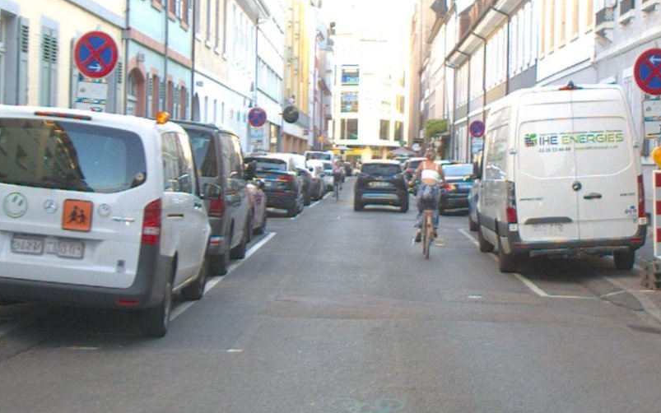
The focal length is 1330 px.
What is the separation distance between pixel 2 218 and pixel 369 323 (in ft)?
13.3

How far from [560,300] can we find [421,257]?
5770mm

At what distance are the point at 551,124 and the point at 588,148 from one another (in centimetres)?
59

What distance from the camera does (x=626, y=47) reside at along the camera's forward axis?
103 ft

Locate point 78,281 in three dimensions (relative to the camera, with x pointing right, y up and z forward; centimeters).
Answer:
(-208, -59, 1099)

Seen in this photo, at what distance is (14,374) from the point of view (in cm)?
989

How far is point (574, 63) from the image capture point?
39.3 meters

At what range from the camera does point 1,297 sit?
36.0 ft

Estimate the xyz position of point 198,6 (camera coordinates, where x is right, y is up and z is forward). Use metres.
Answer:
(-4.29, 6.20, 42.94)

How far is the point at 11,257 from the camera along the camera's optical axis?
11.0 meters

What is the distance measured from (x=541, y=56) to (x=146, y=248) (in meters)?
37.1

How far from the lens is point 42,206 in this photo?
11.0 metres

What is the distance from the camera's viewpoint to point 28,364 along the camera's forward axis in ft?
34.1

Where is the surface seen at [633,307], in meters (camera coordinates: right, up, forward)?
(3.58, -1.13, 15.76)

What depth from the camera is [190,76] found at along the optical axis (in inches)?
1595

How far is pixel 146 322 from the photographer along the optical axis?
11543 mm

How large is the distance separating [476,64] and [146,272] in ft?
214
